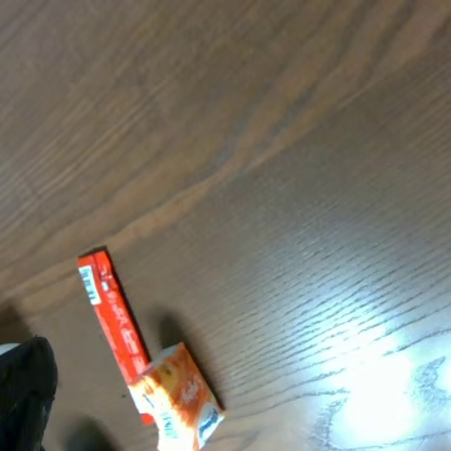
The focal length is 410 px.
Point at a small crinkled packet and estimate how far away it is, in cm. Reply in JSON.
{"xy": [172, 392], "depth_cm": 29.7}
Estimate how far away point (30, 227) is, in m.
0.357
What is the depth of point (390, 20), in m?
0.241
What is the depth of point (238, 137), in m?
0.284
